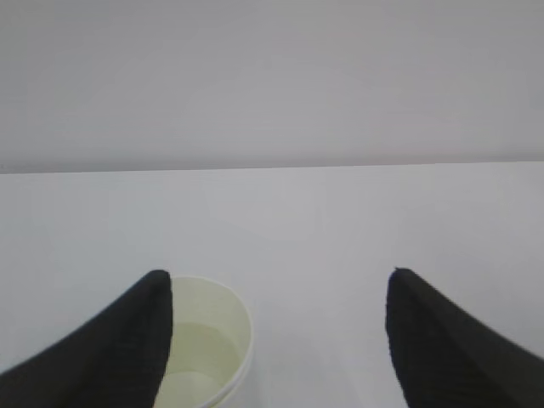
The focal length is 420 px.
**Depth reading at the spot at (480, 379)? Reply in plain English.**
In this image, the depth of the spot at (480, 379) is roughly 7.0 centimeters.

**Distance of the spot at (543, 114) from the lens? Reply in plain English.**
From where the picture was taken, the spot at (543, 114) is about 52.5 centimeters away.

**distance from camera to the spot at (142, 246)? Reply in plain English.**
The z-distance from the camera to the spot at (142, 246) is 35.9 centimeters.

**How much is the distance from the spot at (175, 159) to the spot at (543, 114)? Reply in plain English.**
Going straight from the spot at (175, 159) to the spot at (543, 114) covers 45.6 centimeters.

